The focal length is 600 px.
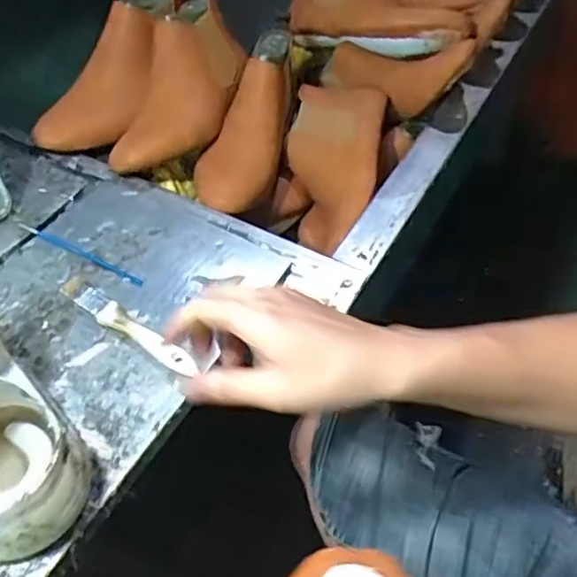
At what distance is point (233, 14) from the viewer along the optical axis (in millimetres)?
1358

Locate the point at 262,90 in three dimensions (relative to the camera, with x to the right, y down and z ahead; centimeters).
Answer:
(-3.1, -23.4, 71.1)

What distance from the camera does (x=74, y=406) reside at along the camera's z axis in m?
0.48

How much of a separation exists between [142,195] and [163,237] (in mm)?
73

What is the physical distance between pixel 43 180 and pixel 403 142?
441mm

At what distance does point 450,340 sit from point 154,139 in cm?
46.7

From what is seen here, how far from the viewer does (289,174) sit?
30.27 inches

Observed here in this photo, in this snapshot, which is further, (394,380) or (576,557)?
(576,557)

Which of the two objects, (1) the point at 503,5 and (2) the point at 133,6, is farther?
(1) the point at 503,5

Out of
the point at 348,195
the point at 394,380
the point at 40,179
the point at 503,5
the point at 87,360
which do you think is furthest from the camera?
the point at 503,5

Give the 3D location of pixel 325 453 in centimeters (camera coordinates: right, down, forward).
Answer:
(4.2, 18.8, 68.3)

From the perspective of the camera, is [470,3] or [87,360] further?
[470,3]

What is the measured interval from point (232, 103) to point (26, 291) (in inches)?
12.65

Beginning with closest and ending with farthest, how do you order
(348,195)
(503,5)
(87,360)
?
(87,360), (348,195), (503,5)

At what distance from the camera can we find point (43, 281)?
0.56 metres

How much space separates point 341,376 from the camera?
0.39m

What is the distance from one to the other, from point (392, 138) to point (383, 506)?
449mm

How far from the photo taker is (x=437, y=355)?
391 mm

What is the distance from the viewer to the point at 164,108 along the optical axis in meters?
0.71

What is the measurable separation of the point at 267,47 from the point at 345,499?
21.81 inches

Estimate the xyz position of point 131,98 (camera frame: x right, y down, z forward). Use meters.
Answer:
(-0.191, -0.231, 0.730)

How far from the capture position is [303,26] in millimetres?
880

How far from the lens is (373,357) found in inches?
15.44
